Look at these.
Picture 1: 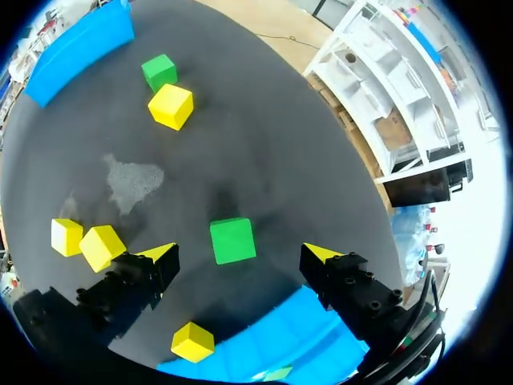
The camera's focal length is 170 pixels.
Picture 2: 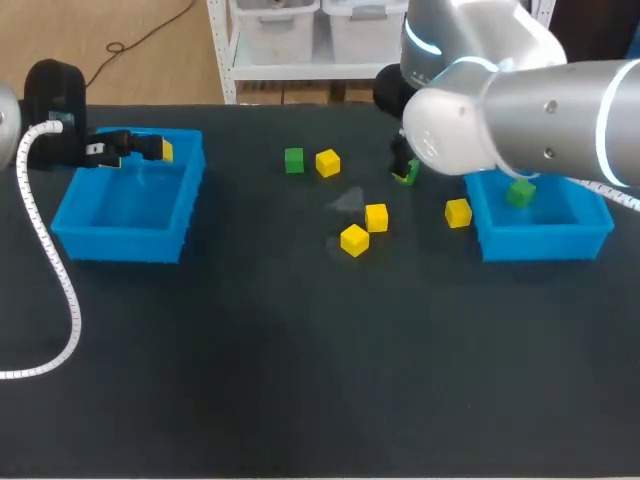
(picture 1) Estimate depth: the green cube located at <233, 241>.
12 cm
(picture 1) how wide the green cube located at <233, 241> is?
3 cm
